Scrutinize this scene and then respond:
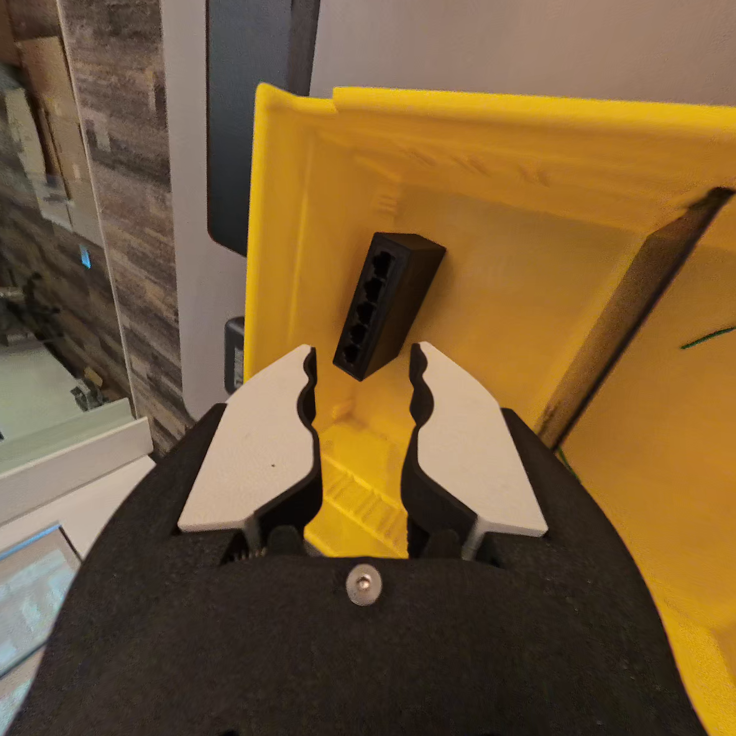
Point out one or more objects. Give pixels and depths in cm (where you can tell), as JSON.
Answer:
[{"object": "black switch", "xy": [388, 304], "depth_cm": 16.7}, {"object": "dark divider", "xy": [637, 303]}, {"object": "yellow bin", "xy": [518, 131], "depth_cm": 8.3}]

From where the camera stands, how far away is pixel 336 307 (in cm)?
20.1

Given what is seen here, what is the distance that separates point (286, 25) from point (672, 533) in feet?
1.29

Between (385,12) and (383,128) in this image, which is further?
(385,12)

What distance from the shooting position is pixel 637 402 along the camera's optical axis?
0.16 meters

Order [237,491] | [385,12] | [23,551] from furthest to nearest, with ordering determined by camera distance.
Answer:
[23,551] > [385,12] > [237,491]

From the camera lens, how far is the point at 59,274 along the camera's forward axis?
9.253 ft

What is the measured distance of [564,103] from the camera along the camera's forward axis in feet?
0.23

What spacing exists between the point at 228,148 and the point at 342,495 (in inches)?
11.79

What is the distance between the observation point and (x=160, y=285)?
6.091ft

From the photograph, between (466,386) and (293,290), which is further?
(293,290)

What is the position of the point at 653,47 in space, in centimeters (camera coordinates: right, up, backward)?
(11.7, 13.1, -12.6)

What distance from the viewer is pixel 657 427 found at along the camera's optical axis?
6.39 inches

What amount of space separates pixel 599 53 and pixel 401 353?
175 mm

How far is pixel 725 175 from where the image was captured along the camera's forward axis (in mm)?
74

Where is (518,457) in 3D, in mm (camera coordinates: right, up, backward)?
(37, -22, -76)

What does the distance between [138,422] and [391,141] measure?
3.26 m

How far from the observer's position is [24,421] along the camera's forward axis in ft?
9.39
